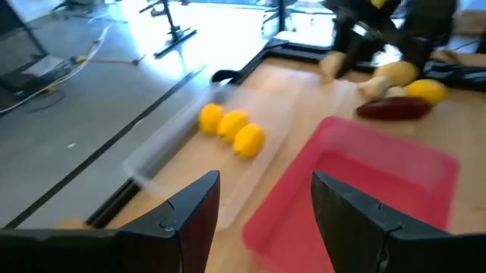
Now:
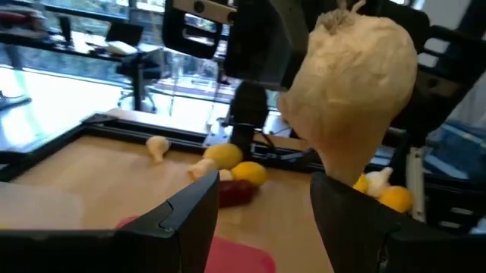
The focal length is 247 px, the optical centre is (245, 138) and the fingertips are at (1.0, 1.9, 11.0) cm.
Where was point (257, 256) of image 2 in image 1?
[437, 159]
